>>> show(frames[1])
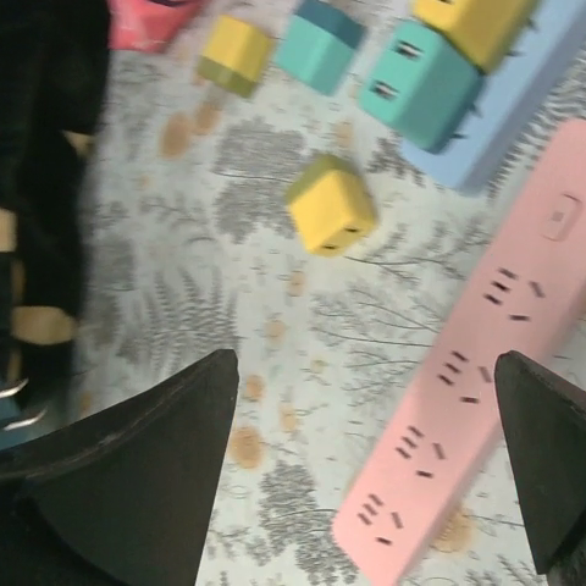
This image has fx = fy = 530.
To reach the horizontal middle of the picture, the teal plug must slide left.
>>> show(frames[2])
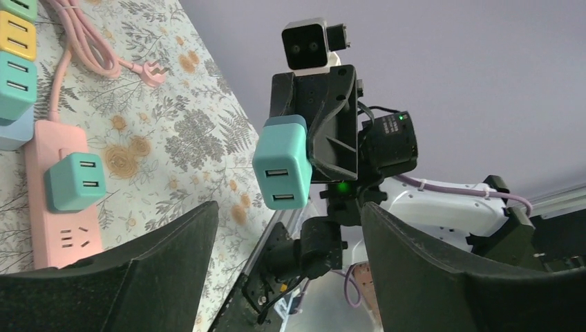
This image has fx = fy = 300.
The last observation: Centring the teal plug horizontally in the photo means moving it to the right.
